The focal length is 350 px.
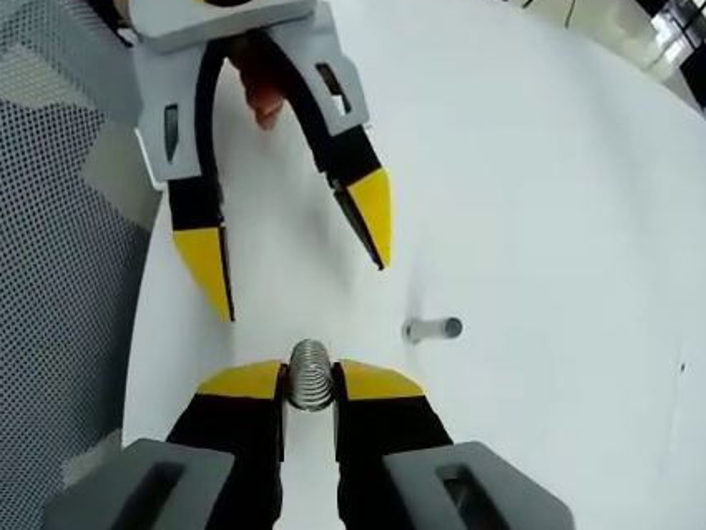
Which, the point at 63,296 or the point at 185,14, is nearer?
the point at 185,14

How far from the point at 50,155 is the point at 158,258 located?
3.97 inches

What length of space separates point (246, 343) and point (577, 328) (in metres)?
0.266

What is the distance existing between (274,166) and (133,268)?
132 millimetres

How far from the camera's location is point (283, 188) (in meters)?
0.238

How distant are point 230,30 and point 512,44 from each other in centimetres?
36.7

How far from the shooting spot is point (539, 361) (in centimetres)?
24.6

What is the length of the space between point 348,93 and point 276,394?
0.128 metres

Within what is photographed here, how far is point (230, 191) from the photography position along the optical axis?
0.757 ft

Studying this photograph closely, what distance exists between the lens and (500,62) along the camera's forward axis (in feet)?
1.036

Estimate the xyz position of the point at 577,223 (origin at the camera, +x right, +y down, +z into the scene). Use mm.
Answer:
(214, -30, 284)

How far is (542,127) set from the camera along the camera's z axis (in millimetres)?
303

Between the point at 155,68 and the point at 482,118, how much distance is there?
0.273 meters

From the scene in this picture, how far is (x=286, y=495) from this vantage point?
0.193m

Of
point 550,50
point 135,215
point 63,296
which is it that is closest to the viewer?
point 63,296

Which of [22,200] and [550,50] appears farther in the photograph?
[550,50]

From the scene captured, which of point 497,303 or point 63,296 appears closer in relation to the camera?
point 63,296

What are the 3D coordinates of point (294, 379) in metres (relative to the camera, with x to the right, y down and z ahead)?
(-0.018, 0.039, 0.114)

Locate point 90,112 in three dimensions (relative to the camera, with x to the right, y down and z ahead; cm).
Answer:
(-16.8, -9.5, 16.5)

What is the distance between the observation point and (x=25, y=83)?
111 millimetres

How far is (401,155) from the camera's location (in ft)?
0.859

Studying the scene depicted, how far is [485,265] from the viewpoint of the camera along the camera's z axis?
0.255m

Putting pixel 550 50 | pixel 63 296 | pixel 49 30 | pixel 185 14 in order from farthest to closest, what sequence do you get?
pixel 550 50
pixel 63 296
pixel 49 30
pixel 185 14
